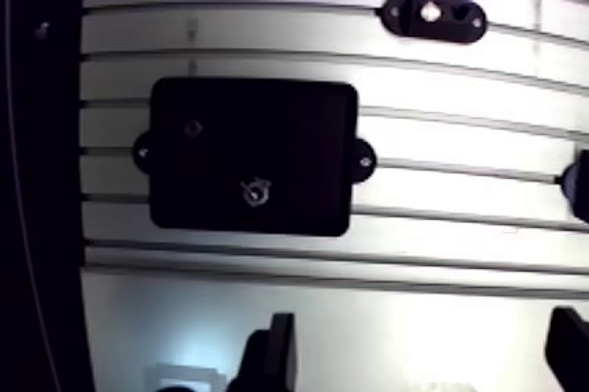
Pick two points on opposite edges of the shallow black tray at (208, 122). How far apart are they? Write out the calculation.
True size ~ 15.1 cm
Edge pixels: (249, 231), (257, 78)
Size in the image = sqrt((257 - 249)**2 + (231 - 78)**2) = 153 px
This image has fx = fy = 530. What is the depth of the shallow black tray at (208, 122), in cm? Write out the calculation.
Distance = focal length * true size / size in the image = 530 * 15.1 / 153 = 52.3 cm
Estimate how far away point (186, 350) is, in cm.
55.5
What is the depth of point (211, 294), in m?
0.536
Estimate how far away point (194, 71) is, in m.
0.481
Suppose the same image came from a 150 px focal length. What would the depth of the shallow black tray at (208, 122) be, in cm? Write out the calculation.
Distance = focal length * true size / size in the image = 150 * 15.1 / 153 = 14.8 cm
